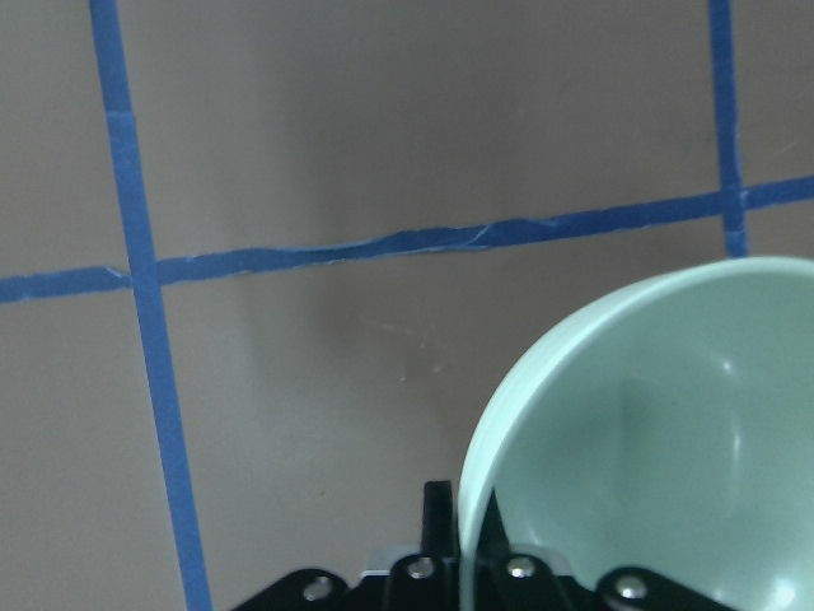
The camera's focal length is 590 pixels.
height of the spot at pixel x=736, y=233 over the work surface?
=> Its height is 0.000 m.
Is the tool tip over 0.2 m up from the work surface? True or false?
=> False.
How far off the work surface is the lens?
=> It's 0.235 m up.
